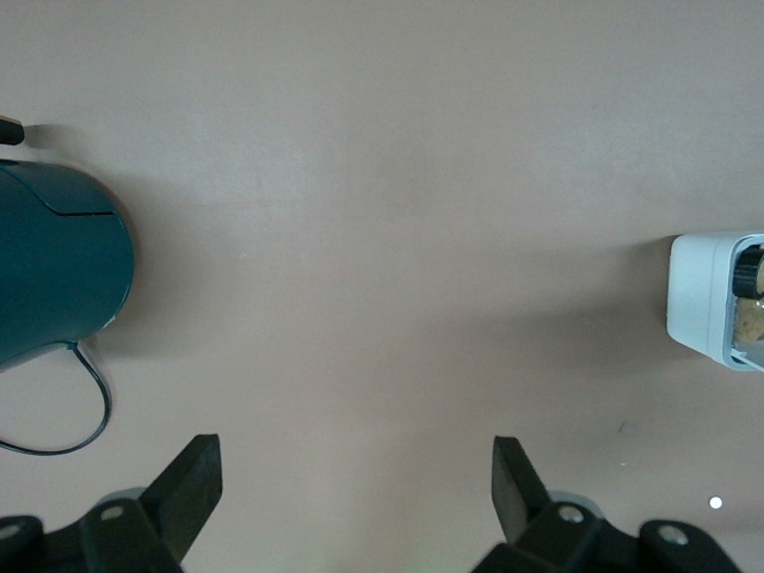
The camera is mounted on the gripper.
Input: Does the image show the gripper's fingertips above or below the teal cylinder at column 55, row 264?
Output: below
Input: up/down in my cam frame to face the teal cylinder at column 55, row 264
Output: up
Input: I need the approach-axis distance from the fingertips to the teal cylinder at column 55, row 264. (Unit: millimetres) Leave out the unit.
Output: 290
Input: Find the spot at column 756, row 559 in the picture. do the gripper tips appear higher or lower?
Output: higher
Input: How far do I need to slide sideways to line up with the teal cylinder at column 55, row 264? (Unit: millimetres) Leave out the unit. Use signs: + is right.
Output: -313
